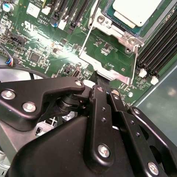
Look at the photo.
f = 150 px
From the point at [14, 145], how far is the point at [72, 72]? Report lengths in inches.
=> Approximately 6.0 in.
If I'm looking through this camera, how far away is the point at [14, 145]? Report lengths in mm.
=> Approximately 61 mm.
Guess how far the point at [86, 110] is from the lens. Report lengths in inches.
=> Approximately 4.2 in.
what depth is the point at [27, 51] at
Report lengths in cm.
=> Approximately 19.3 cm.
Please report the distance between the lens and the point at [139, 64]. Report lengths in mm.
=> Approximately 189 mm.
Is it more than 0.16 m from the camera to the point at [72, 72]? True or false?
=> True.
